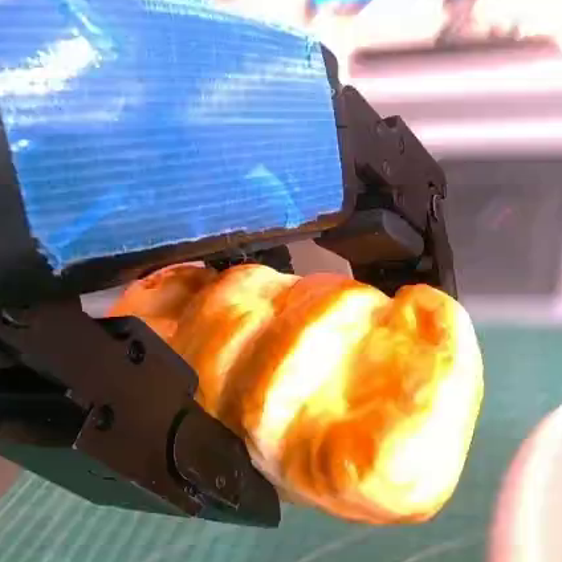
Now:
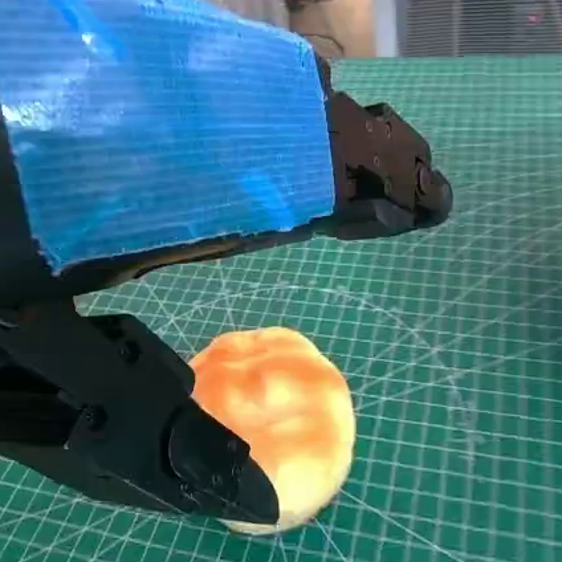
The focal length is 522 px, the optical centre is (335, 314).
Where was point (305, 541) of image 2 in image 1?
out of view
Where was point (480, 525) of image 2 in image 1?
out of view
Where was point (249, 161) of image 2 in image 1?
moved
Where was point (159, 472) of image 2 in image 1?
on the gripper
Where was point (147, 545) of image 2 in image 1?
out of view
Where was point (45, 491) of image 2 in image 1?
out of view
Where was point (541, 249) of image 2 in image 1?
out of view
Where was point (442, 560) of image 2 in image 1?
out of view
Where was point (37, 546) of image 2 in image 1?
out of view
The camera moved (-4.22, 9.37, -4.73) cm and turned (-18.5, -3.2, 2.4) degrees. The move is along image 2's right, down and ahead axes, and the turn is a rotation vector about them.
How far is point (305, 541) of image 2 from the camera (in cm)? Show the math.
Match in image 1: out of view, so can't triangulate
Depth by eye: about 19.1 cm
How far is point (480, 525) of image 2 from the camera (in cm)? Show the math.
Match in image 1: out of view, so can't triangulate
Depth by eye: about 18.7 cm
